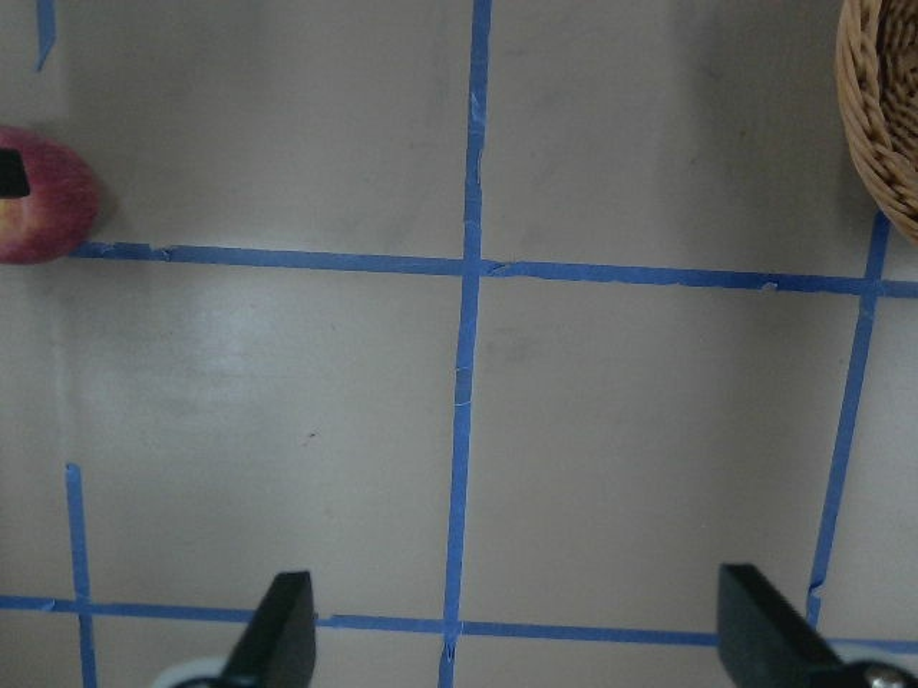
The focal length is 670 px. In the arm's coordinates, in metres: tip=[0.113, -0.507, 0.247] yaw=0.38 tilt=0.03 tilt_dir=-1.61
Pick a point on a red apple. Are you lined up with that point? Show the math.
Red apple: at (46, 222)
Spot straight below the gripper: (488, 381)
Error right in the image ≈ -0.226 m
Error up in the image ≈ 0.099 m
Image right, in the arm's axes = (cos(yaw), sin(yaw)) = (cos(0.38), sin(0.38)) = (0.929, 0.371)
Image up, in the arm's axes = (-sin(yaw), cos(yaw)) = (-0.371, 0.929)
Move = error right * image right + error up * image up = -0.226 * (0.929, 0.371) + 0.099 * (-0.371, 0.929) = (-0.247, 0.008) m
Target = tip + move = (0.113, -0.507) + (-0.247, 0.008) = (-0.134, -0.499) m
Distance to move = sqrt((-0.247)^2 + 0.008^2) = 0.247 m
Lined up (within 0.02 m)? 0.247 >= 0.02, so no
